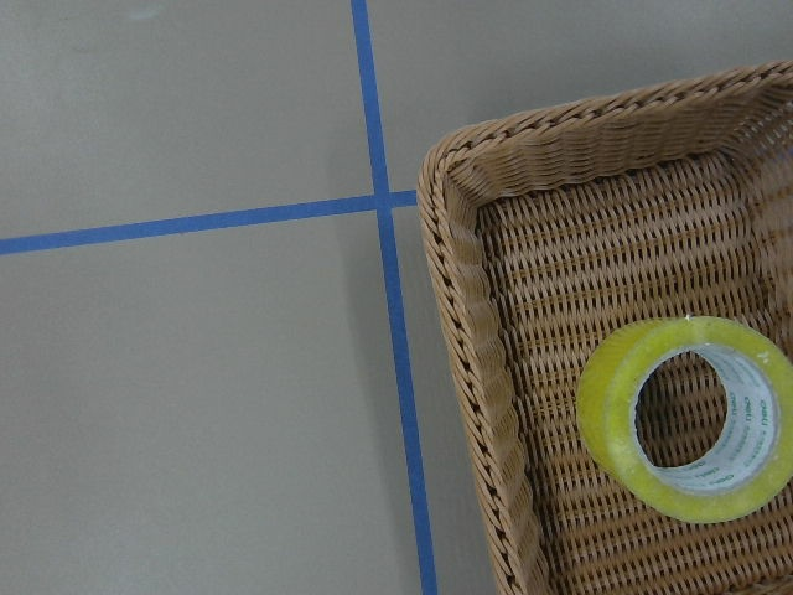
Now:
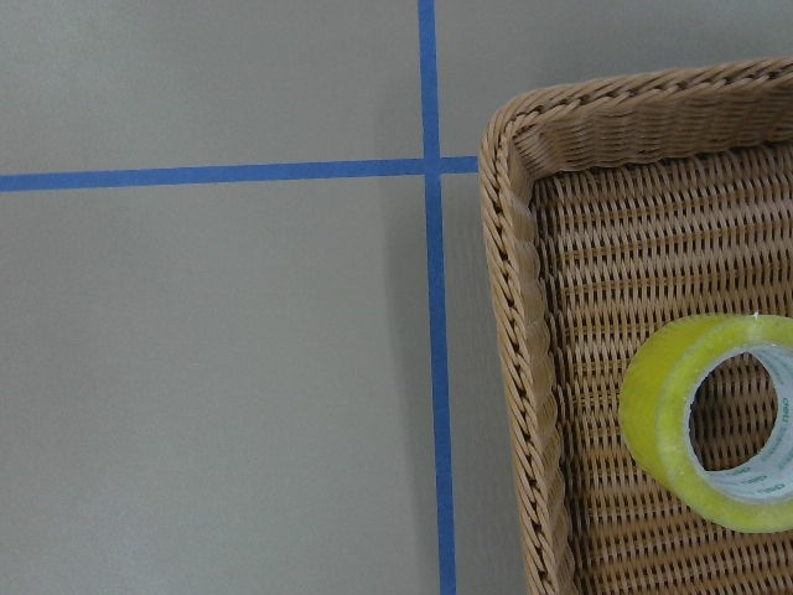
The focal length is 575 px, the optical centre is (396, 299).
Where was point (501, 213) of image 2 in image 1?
[441, 243]
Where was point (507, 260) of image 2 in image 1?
[451, 285]
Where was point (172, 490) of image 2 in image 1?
[161, 527]
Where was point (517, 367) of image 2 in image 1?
[469, 384]
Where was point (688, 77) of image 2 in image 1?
[602, 104]
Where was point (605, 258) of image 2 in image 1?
[550, 274]
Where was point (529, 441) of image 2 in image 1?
[487, 453]
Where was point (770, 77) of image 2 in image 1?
[678, 98]
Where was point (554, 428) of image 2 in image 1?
[517, 438]
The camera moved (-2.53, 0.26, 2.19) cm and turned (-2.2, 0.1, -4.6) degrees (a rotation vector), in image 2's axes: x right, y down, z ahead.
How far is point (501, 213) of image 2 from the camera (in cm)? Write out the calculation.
Match in image 1: (441, 243)
Lens distortion: small
Corrected for the turn = (441, 243) rotated by (2.2, -0.1, 4.6) degrees = (445, 224)
Disparity in x = 445 − 501 = -56 px
Pixels from centre = 445 − 396 = 49 px
Depth = (focal length × move right − pixels from centre × move ahead) / disparity = (575 × (-2.53) − 49 × 2.19) / (-56) = (-1454.75 − 107.31) / (-56) = -1562.06 / (-56) = 27.9 cm
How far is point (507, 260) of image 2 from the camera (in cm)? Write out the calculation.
Match in image 1: (451, 285)
Lens distortion: small
Corrected for the turn = (451, 285) rotated by (2.2, -0.1, 4.6) degrees = (452, 267)
Disparity in x = 452 − 507 = -55 px
Pixels from centre = 452 − 396 = 56 px
Depth = (focal length × move right − pixels from centre × move ahead) / disparity = (575 × (-2.53) − 56 × 2.19) / (-55) = (-1454.75 − 122.64) / (-55) = -1577.39 / (-55) = 28.7 cm
